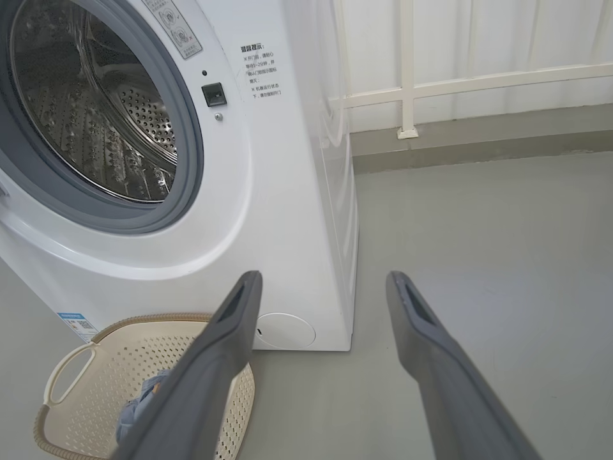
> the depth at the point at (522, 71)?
Maybe 94.4 centimeters.
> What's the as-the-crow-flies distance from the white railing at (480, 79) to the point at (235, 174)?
Roughly 94.4 centimeters.
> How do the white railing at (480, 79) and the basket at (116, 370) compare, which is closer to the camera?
The basket is closer.
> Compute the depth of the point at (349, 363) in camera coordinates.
Looks like 54.0 centimeters.
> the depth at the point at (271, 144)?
The point at (271, 144) sits about 32.9 centimeters away.
